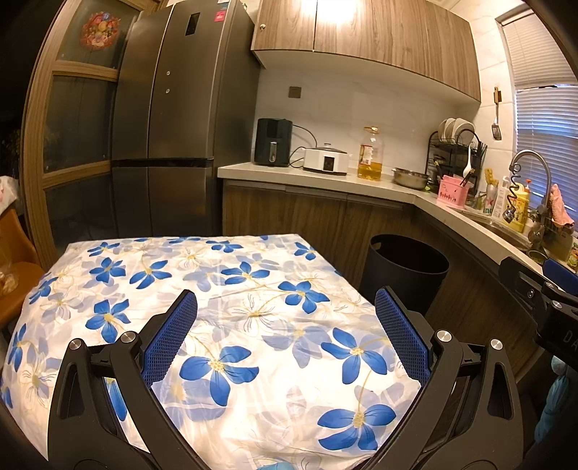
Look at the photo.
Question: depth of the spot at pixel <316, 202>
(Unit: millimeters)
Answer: 1038

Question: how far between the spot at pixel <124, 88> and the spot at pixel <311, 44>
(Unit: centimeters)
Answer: 110.1

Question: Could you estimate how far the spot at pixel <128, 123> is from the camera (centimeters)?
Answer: 86.8

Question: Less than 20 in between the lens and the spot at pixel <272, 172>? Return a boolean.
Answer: false

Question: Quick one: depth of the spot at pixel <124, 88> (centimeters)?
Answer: 79.6

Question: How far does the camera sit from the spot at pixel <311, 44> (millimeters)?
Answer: 920

